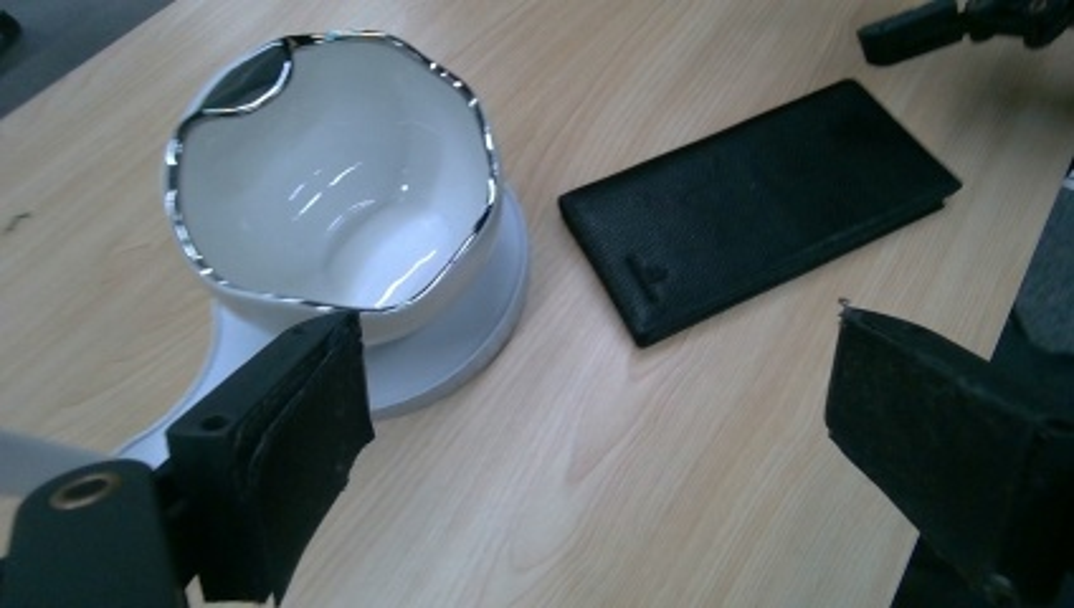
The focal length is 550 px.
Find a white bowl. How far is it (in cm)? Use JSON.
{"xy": [333, 168], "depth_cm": 27.7}
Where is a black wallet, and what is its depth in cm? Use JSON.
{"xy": [702, 226], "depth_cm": 27.9}
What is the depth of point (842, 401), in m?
0.090
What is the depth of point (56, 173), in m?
0.356
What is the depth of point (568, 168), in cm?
32.4
